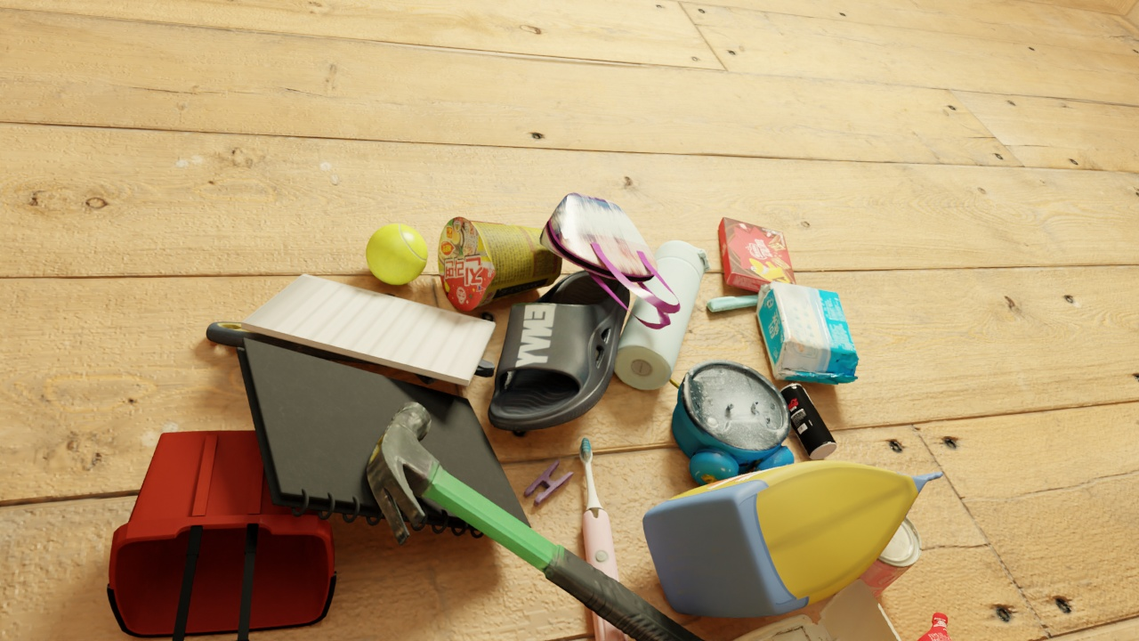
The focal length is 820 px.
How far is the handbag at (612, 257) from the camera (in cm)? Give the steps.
Edges: (555, 209), (679, 307)
True span parallel to the image plane ≈ 16.4 cm
Span in the image = √((679 - 555)² + (307 - 209)²) = 158 px
Distance = focal length · true span / span in the image = 820 · 16.4 / 158 = 85.1 cm
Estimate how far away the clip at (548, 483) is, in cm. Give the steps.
Edges: (534, 505), (572, 471)
True span parallel to the image plane ≈ 4.7 cm
Span in the image = √((572 - 534)² + (505 - 471)²) = 51 px
Distance = focal length · true span / span in the image = 820 · 4.7 / 51 = 75.6 cm
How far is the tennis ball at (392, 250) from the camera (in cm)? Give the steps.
Edges: (365, 254), (428, 254)
True span parallel to the image plane ≈ 6.7 cm
Span in the image = 428 - 365 = 63 px
Distance = focal length · true span / span in the image = 820 · 6.7 / 63 = 87.2 cm
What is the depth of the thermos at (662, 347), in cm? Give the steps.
Edges: (685, 242), (635, 388)
True span parallel to the image plane ≈ 17.5 cm
Span in the image = √((685 - 635)² + (388 - 242)²) = 154 px
Distance = focal length · true span / span in the image = 820 · 17.5 / 154 = 93.2 cm
